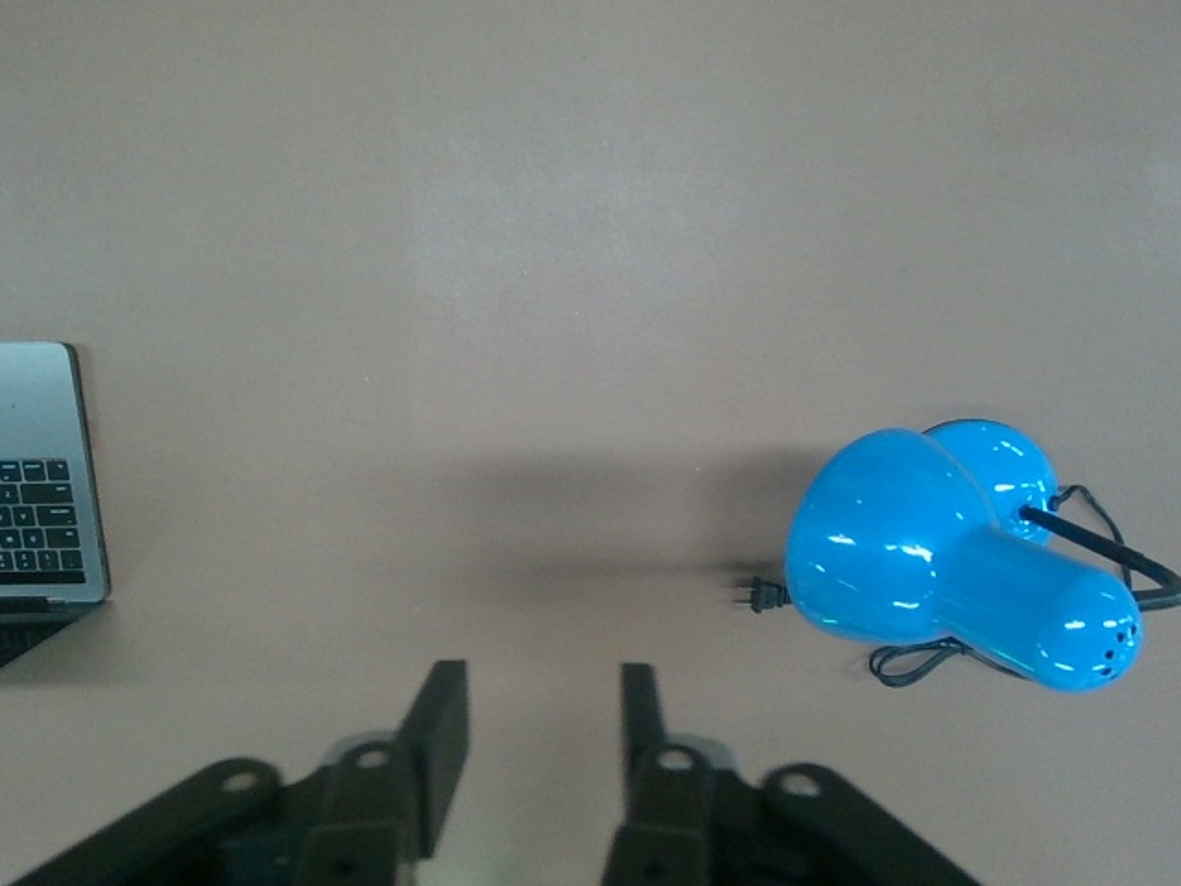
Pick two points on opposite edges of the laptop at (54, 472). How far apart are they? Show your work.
Physical size ≈ 23.2 cm
Edge pixels: (54, 342), (54, 634)
Size in the image = 634 - 342 = 292 px
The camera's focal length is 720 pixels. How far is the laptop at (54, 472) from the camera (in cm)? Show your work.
Depth = focal length · physical size / size in the image = 720 · 23.2 / 292 = 57.2 cm
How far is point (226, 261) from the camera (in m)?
0.54
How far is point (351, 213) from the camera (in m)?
0.54
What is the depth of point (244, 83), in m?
0.52
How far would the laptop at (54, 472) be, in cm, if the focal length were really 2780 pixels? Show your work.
Depth = focal length · physical size / size in the image = 2780 · 23.2 / 292 = 220.9 cm
